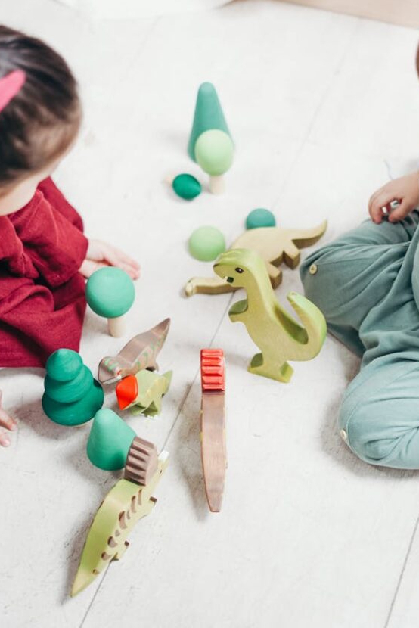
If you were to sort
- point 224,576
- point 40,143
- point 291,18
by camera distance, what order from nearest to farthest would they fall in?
point 40,143 < point 224,576 < point 291,18

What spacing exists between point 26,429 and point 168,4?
0.77 meters

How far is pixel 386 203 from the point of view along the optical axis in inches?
42.1

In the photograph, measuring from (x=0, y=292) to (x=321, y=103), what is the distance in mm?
585

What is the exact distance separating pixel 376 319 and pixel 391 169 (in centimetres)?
29

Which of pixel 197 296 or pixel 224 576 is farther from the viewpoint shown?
pixel 197 296

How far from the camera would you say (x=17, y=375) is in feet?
3.50

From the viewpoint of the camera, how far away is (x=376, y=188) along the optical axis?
3.88ft

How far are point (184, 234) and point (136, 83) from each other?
311mm

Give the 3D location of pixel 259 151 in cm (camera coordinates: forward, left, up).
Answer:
(123, -7, 24)

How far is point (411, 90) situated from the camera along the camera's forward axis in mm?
1265

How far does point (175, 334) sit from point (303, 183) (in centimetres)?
30

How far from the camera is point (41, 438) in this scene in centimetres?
101

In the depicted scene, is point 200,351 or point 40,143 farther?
point 200,351

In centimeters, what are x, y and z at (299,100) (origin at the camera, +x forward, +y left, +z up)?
(128, -14, 33)

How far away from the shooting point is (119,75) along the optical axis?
134 cm

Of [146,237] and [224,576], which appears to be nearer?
[224,576]

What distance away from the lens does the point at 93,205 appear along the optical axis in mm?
1204

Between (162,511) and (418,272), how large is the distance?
0.40 metres

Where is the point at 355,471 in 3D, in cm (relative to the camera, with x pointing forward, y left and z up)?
(97, -17, -18)

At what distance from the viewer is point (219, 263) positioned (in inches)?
36.2

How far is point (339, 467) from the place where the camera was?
98 centimetres

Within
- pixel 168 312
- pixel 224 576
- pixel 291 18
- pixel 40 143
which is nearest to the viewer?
pixel 40 143
